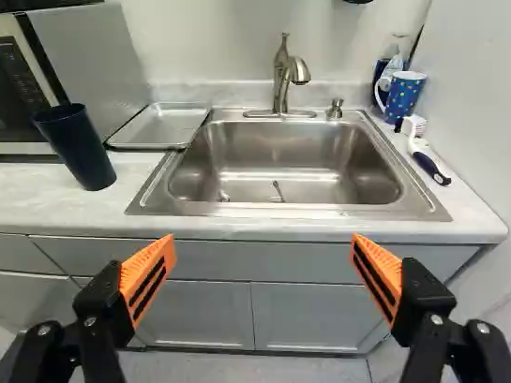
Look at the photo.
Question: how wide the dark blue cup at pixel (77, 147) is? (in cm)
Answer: 8 cm

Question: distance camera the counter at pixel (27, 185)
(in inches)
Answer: 20 in

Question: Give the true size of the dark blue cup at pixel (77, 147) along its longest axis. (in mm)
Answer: 179 mm

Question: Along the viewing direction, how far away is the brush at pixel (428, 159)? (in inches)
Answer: 20 in

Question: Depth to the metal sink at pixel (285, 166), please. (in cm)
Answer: 83 cm

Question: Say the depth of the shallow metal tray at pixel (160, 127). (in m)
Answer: 0.71 m

